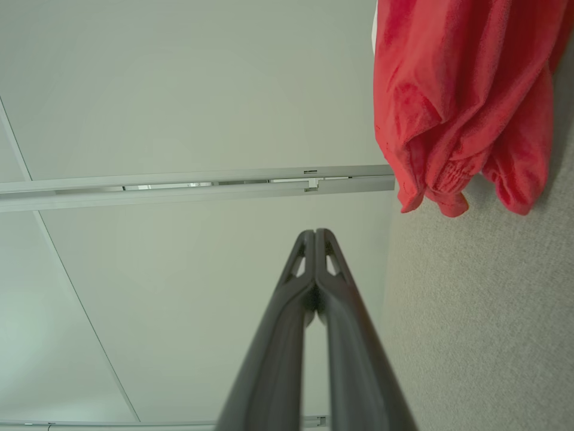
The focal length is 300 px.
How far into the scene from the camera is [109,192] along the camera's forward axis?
73.8 centimetres

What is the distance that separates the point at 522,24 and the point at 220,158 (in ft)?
2.264

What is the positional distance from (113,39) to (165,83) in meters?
0.134

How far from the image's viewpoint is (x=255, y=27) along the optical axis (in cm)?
61.8

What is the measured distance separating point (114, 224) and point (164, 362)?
21.54 inches

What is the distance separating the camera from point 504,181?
13.6cm

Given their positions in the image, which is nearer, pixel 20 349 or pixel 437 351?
pixel 437 351

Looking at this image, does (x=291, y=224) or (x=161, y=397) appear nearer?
(x=291, y=224)

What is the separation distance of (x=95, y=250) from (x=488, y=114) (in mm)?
982

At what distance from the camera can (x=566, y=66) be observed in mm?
120

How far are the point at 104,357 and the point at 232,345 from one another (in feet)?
1.532

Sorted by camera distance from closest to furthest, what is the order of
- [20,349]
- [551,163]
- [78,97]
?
[551,163] < [78,97] < [20,349]

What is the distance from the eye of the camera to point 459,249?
0.718ft

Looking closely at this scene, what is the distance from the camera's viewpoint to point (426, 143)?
0.467 ft

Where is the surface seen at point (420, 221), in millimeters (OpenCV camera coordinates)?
(134, 6, 287)

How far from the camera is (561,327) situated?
135 mm

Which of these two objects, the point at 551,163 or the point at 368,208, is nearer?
the point at 551,163

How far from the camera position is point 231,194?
2.456 ft

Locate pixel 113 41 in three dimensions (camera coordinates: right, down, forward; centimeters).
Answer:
(-37.3, -37.6, 64.5)

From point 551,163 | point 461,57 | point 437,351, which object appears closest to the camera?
point 461,57

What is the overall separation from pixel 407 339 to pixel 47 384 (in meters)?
1.414

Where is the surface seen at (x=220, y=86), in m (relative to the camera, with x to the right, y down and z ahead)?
(-0.148, -0.290, 0.671)

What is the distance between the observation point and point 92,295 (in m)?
0.934
